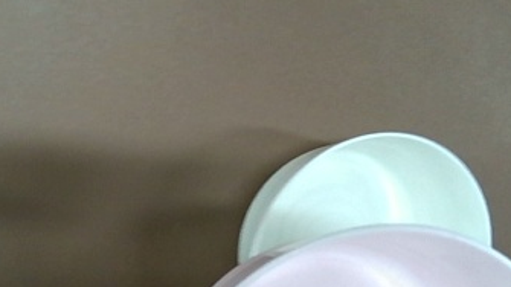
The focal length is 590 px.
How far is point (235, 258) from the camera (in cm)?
29.2
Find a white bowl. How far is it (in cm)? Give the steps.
Location: (376, 177)
Endpoints: (252, 201), (478, 185)
Size in pixels = sqrt((478 - 252)^2 + (201 - 185)^2) = 227 px
True size ≈ 11.2 cm
Distance from the camera = focal length * true size / size in pixels = 590 * 11.2 / 227 = 29.1 cm
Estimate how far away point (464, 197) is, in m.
0.295
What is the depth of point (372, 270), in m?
0.184
